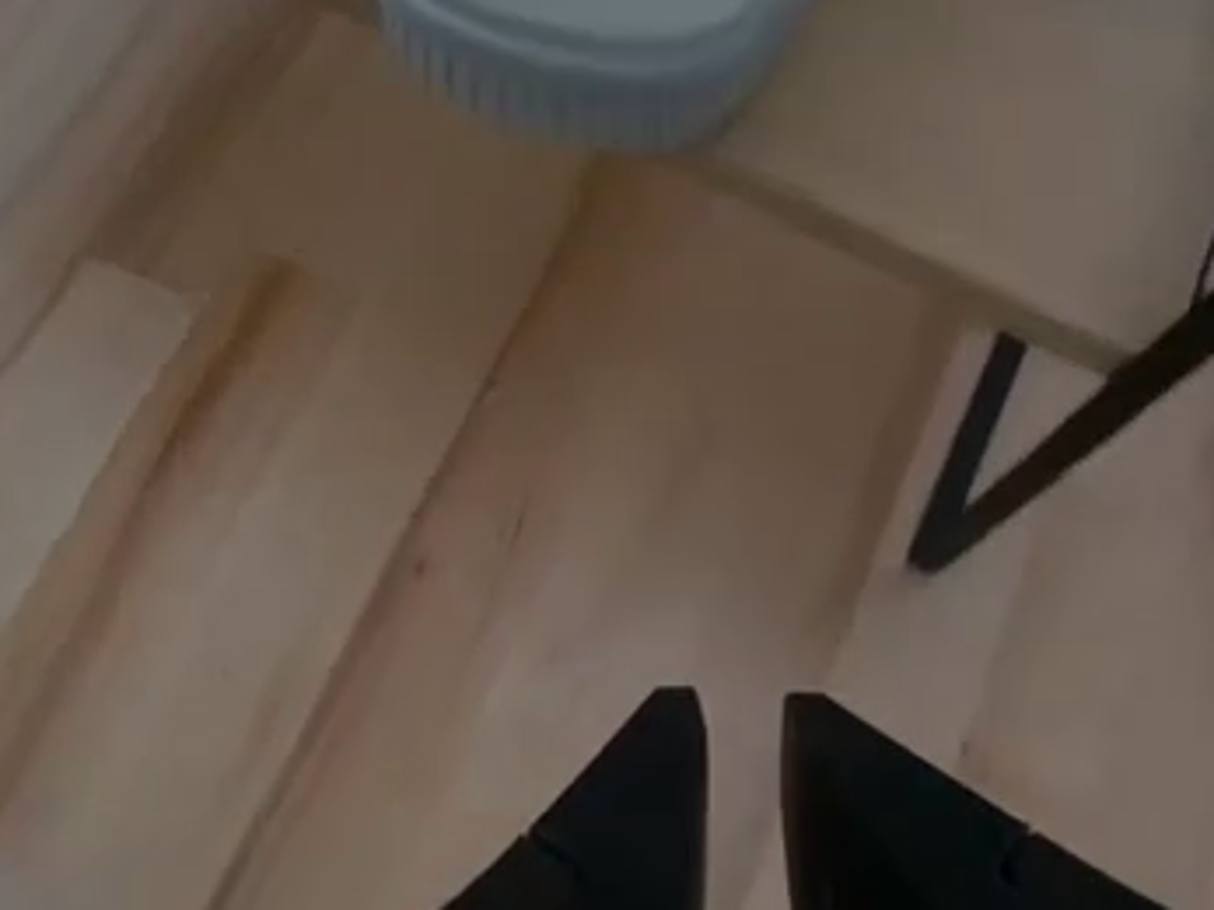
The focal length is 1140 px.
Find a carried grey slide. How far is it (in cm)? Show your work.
Pixel: (596, 26)
Opposite edges: (386, 33), (788, 33)
Span in the image = 788 - 386 = 402 px
Physical span ≈ 7.3 cm
Depth = focal length * physical span / span in the image = 1140 * 7.3 / 402 = 20.7 cm
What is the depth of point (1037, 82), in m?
0.243
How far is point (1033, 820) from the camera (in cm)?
35.2
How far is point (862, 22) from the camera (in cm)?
24.3
